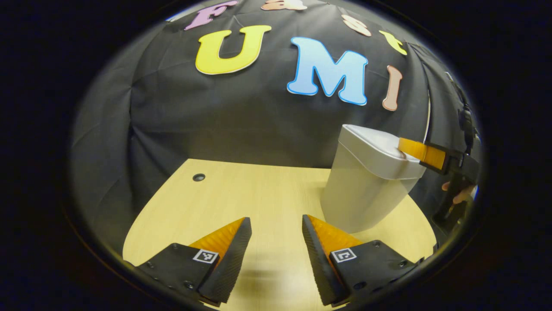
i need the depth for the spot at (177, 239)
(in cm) It's roughly 24.5 cm from the lens.
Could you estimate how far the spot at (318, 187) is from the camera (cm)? Depth: 53.8 cm.
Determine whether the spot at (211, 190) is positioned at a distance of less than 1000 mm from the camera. Yes
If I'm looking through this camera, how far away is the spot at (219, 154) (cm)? Close to 61.7 cm.
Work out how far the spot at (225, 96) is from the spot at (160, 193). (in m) I'd say 0.513 m.
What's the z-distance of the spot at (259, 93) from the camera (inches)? About 19.0 in.
